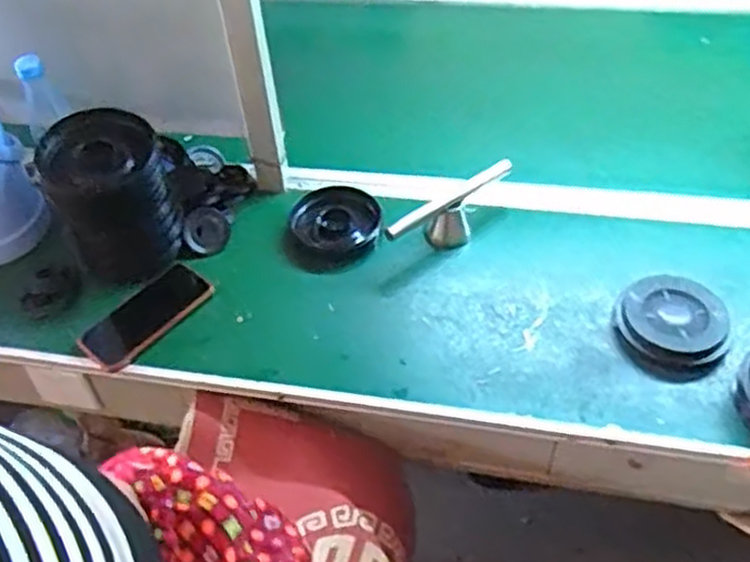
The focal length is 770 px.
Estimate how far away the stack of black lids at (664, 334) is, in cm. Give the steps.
Edges: (612, 327), (730, 327)
Physical size ≈ 13.4 cm
Size in the image = 730 − 612 = 118 px
Depth = focal length × physical size / size in the image = 770 × 13.4 / 118 = 87.4 cm
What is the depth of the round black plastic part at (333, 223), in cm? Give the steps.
Edges: (286, 228), (381, 228)
Physical size ≈ 12.8 cm
Size in the image = 381 − 286 = 95 px
Depth = focal length × physical size / size in the image = 770 × 12.8 / 95 = 103.7 cm
